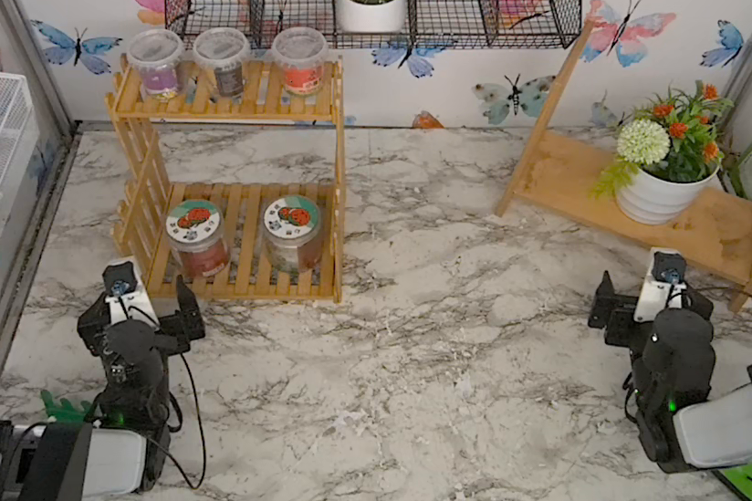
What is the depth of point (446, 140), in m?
1.22
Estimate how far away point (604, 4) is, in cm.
108.6
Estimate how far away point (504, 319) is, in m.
0.99
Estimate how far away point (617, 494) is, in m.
0.84
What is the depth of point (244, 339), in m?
0.97
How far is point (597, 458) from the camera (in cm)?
86.7
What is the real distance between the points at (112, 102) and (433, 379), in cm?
55.8
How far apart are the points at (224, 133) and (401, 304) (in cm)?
46.1
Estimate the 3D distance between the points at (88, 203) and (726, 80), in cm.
110.3
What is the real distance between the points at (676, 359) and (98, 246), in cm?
82.1
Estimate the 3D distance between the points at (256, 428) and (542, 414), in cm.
37.5
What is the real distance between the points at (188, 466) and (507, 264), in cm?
53.5
